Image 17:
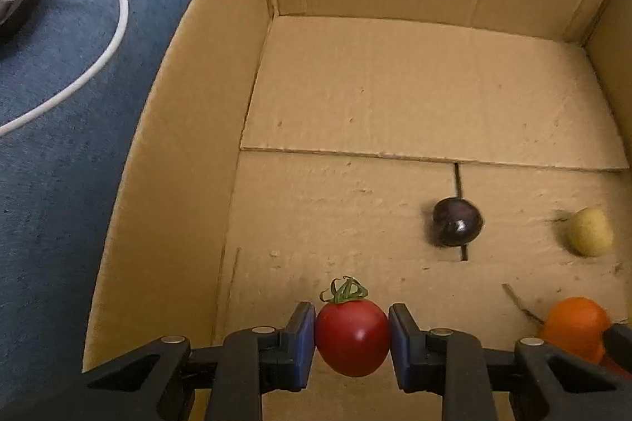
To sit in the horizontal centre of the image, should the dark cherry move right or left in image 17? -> left
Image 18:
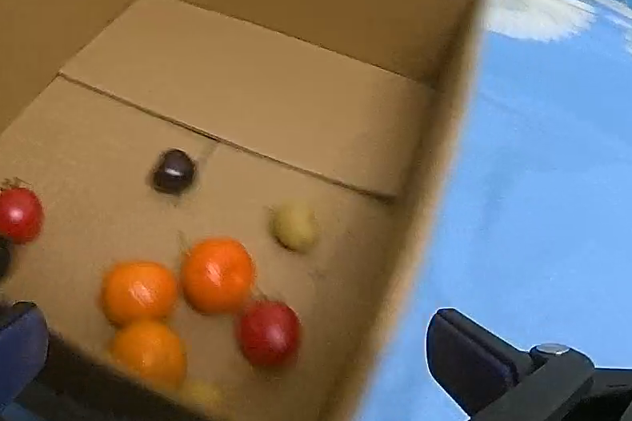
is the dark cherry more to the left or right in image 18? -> left
